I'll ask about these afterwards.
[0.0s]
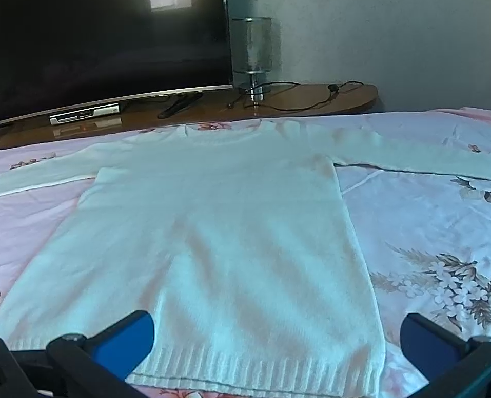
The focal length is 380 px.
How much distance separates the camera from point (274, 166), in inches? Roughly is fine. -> 23 in
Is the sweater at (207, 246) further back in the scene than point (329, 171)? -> no
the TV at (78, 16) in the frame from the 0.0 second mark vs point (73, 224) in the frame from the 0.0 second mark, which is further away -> the TV at (78, 16) in the frame from the 0.0 second mark
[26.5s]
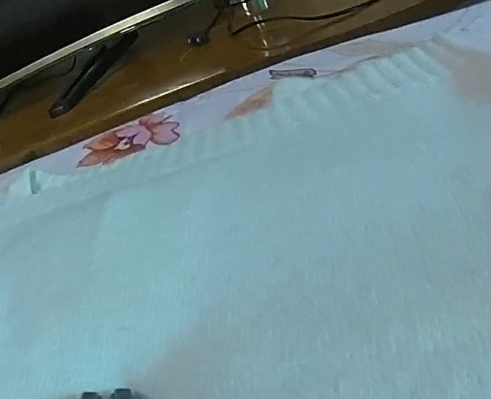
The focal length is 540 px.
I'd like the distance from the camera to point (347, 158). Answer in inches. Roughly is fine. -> 9 in
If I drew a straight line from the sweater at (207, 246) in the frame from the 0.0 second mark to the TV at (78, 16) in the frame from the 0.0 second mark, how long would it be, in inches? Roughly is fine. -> 42 in
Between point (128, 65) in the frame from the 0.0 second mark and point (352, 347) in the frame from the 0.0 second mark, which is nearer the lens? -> point (352, 347) in the frame from the 0.0 second mark
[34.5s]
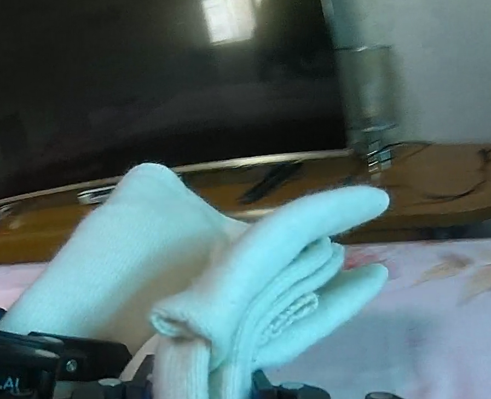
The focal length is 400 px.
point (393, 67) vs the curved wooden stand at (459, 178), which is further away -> point (393, 67)
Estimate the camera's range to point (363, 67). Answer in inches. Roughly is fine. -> 34 in
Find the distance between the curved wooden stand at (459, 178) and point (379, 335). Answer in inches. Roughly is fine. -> 24 in
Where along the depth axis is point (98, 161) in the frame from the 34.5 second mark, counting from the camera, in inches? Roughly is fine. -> 37 in
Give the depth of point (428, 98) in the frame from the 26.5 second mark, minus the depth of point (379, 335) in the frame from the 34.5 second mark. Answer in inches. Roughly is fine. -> -3 in
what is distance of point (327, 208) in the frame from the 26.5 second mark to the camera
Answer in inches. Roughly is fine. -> 8 in
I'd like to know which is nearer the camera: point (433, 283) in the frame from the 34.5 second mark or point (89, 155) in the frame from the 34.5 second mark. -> point (433, 283) in the frame from the 34.5 second mark
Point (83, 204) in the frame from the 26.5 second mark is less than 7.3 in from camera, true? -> no
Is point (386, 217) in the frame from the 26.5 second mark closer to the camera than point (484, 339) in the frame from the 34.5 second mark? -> yes
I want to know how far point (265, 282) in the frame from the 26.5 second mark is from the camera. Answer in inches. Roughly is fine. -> 7 in
